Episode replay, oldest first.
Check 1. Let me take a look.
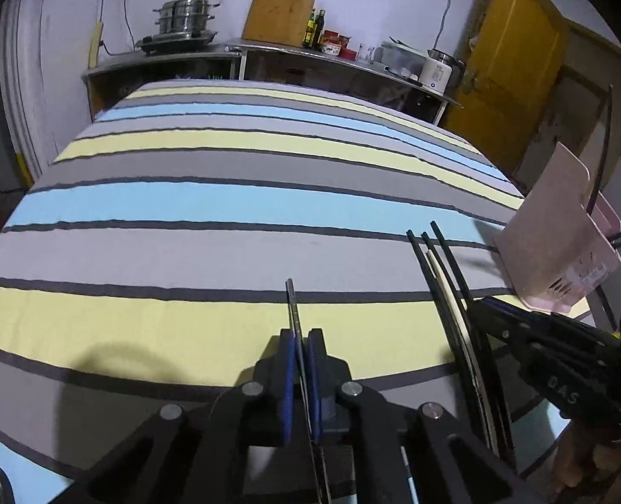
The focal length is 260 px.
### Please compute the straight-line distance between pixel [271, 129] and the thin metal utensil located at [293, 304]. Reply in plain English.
Around 0.220m, point to point.

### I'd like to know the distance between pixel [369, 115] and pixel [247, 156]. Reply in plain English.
0.284m

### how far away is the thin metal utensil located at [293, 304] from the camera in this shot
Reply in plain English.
It's 0.138m away.

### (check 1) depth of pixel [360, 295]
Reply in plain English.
Approximately 0.152m.

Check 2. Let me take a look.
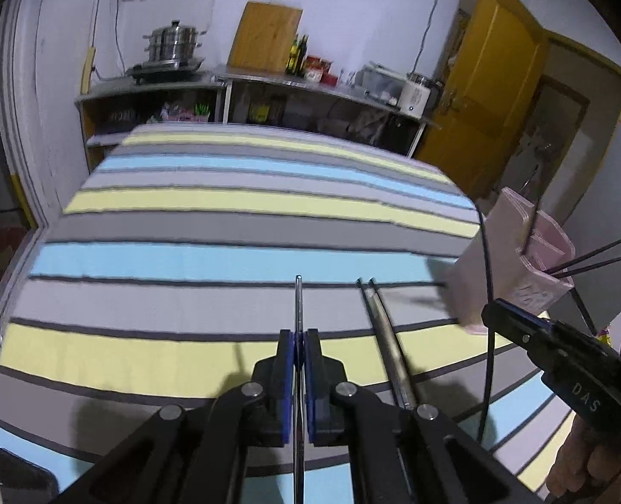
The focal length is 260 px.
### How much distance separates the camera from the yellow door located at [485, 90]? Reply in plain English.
Around 1.142m.

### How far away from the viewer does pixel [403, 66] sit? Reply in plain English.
It's about 1.329m away.

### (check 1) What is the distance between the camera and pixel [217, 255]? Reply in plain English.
Close to 0.147m.

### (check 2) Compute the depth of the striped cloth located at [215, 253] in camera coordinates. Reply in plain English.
It's 0.242m away.

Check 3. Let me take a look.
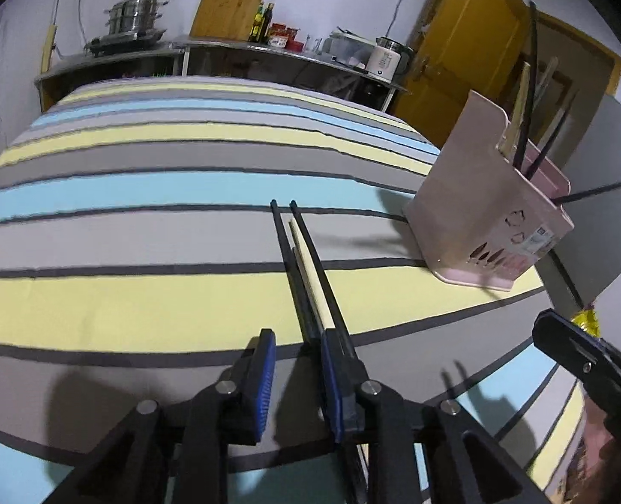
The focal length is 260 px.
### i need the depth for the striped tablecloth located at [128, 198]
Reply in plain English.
Roughly 0.154m.

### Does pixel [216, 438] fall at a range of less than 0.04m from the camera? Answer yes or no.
no

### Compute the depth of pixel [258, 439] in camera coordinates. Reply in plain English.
Depth: 0.065m.

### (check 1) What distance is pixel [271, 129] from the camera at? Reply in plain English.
The depth is 0.276m.

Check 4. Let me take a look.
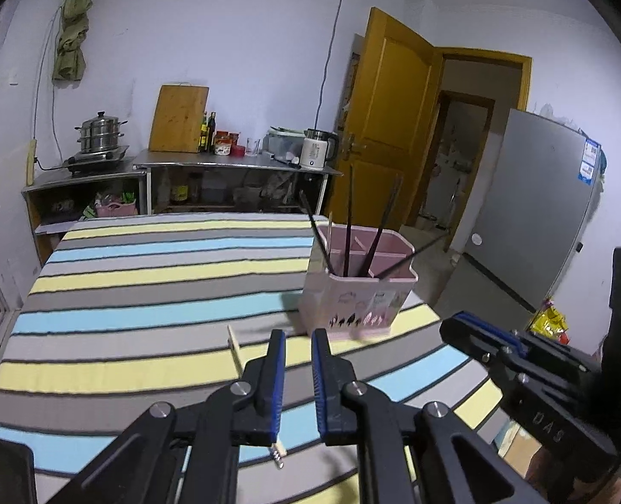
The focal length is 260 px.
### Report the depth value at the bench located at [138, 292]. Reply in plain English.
The bench located at [138, 292] sits about 0.354m away.

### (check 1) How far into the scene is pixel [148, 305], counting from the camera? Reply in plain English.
Approximately 0.116m.

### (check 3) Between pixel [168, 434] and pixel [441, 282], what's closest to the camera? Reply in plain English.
That's pixel [168, 434].

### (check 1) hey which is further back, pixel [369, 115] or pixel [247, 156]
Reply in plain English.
Pixel [369, 115] sits farther back.

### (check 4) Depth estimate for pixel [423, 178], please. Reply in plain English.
3.241m or so.

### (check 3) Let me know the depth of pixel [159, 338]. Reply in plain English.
It's roughly 0.105m from the lens.

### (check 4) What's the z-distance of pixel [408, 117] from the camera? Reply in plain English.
1.685m.

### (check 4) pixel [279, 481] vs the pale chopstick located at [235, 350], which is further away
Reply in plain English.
The pale chopstick located at [235, 350] is further.

